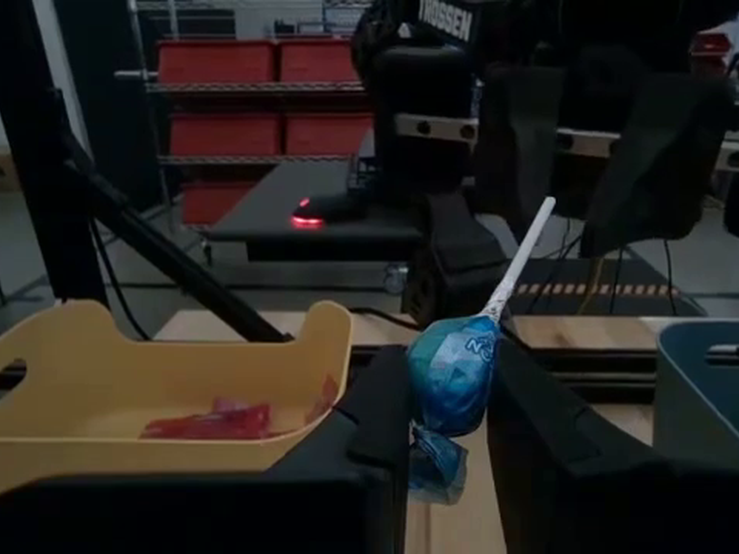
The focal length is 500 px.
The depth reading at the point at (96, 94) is 2.81 meters.
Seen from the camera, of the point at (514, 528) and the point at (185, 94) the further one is the point at (185, 94).
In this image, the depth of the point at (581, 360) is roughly 0.53 meters.
